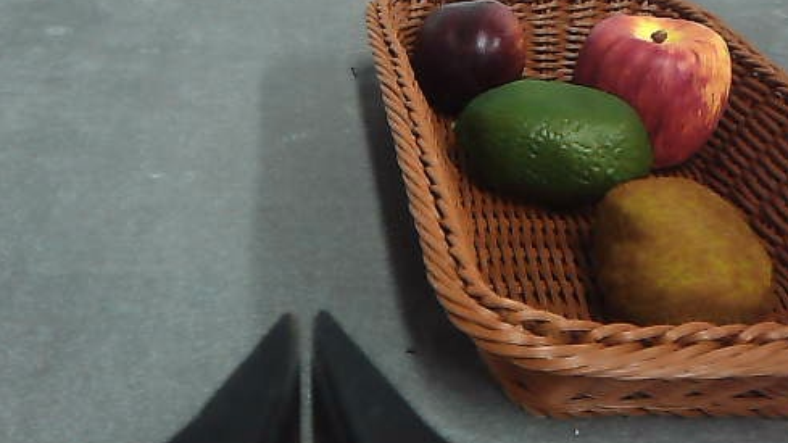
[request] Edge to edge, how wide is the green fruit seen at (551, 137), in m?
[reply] 0.057
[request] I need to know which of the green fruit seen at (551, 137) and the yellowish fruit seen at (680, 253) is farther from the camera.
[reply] green fruit
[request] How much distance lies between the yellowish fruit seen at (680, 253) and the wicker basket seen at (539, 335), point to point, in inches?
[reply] 3.1
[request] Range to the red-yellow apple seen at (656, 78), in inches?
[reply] 13.3
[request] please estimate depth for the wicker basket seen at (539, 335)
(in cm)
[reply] 21.7
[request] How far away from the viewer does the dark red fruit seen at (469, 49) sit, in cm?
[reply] 38.5
